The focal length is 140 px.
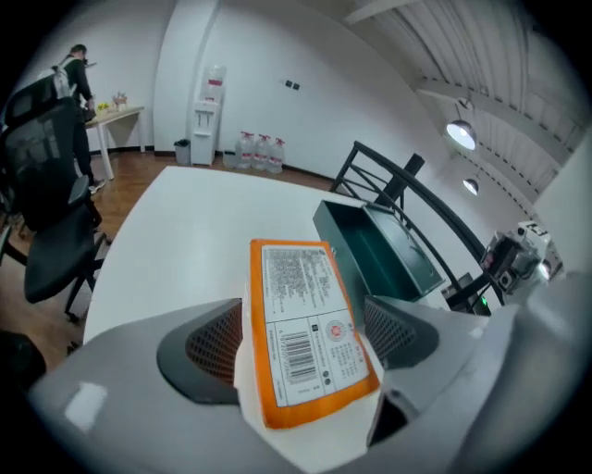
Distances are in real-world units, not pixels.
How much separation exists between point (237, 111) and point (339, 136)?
5.245 ft

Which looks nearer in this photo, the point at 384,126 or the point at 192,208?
the point at 192,208

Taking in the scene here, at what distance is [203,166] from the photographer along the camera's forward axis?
149.2 centimetres

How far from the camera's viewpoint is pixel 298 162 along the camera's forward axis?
2195 mm

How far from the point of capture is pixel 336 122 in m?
1.81

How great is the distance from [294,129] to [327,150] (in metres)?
0.68

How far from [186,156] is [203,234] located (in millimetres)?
1882

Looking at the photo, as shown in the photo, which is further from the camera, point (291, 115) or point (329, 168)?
point (329, 168)

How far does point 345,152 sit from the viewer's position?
7.256ft

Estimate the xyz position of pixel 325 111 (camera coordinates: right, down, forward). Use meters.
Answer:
(0.415, -1.855, 1.662)

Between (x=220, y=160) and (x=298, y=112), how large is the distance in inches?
51.52

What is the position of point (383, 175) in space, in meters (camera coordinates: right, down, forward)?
(1.790, -1.254, 2.511)

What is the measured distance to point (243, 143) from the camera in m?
1.58

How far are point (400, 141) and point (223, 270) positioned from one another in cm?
357.0

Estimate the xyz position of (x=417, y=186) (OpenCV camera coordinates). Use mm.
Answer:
(744, -304, 681)

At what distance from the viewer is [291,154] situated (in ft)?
6.77

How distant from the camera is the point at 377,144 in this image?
217.6cm

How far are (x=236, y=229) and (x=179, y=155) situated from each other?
74.52 inches

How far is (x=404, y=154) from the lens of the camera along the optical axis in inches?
94.13

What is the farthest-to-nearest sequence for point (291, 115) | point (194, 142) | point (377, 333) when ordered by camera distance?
point (291, 115)
point (194, 142)
point (377, 333)

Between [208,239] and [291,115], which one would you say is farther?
[291,115]

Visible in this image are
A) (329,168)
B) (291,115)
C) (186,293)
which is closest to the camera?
(186,293)

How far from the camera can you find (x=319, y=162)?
2.28m
